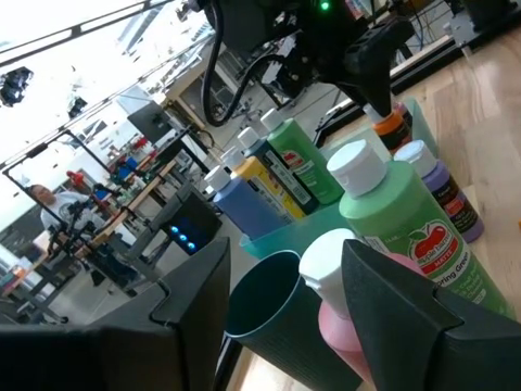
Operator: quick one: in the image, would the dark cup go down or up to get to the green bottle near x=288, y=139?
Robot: up
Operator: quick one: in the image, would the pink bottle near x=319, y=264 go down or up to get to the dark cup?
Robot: down
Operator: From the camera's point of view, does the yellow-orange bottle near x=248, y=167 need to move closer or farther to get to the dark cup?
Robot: closer
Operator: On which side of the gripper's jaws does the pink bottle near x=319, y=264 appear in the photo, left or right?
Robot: right
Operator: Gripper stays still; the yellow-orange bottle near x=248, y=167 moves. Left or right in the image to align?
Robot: right
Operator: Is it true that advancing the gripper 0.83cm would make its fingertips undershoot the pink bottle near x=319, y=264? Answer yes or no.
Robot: yes
